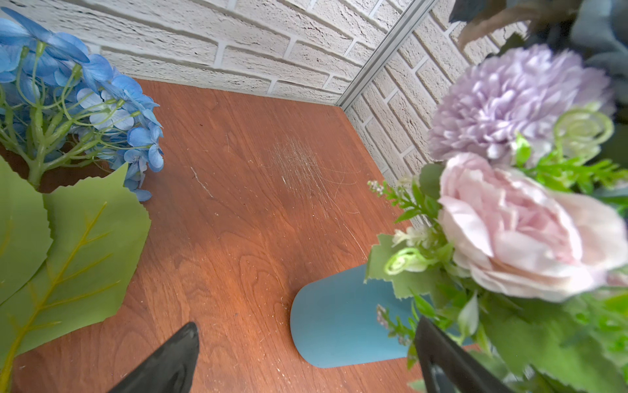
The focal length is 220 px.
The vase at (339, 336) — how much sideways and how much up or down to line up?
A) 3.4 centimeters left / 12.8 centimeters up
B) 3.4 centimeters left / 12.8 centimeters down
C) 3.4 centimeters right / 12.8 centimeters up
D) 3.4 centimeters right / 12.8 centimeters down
D)
